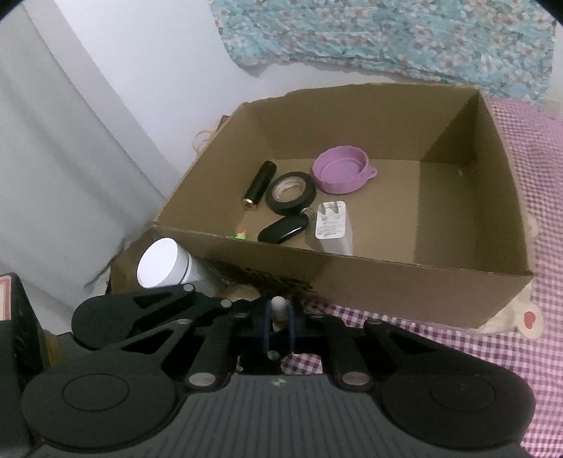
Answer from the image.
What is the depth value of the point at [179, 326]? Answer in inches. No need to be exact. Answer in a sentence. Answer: The point at [179, 326] lies at roughly 3 inches from the camera.
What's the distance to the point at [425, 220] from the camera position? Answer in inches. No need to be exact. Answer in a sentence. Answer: The depth of the point at [425, 220] is 10 inches.
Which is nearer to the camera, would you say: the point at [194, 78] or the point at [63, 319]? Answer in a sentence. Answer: In this photo, of the point at [194, 78] and the point at [63, 319], the one closer to the camera is the point at [194, 78].
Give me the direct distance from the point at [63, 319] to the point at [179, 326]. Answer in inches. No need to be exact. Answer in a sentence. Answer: Going straight from the point at [63, 319] to the point at [179, 326] covers 52 inches.
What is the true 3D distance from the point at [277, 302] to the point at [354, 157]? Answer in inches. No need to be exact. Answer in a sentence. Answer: The point at [354, 157] lies at a distance from the point at [277, 302] of about 10 inches.
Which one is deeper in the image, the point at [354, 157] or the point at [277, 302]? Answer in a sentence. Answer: Measured from the camera, the farther of the point at [277, 302] and the point at [354, 157] is the point at [354, 157].
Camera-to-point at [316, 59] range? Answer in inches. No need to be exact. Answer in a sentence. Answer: Along the camera's viewing axis, the point at [316, 59] is 31 inches out.
